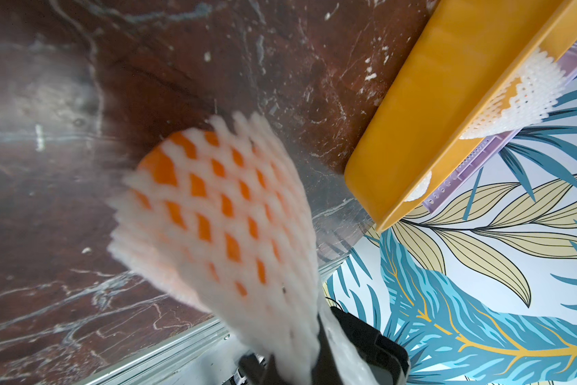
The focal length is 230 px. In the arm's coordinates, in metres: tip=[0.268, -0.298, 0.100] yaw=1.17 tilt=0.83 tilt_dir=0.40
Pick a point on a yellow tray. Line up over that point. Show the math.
Yellow tray: pixel (495, 18)
Where the gripper would land: (210, 176)
Error right in the picture ≈ 0.164 m
Error up in the picture ≈ 0.046 m
Picture right, in the arm's axes = (cos(yaw), sin(yaw)) = (cos(1.17), sin(1.17)) = (0.390, 0.921)
Picture up, in the arm's axes = (-sin(yaw), cos(yaw)) = (-0.921, 0.390)
Move = error right · picture right + error up · picture up = 0.164 · (0.390, 0.921) + 0.046 · (-0.921, 0.390) = (0.022, 0.169) m
New position = tip + move = (0.268, -0.298) + (0.022, 0.169) = (0.290, -0.129) m
Distance to move = √(0.022² + 0.169²) = 0.170 m
Already lined up (within 0.02 m)? 0.170 ≥ 0.02, so no
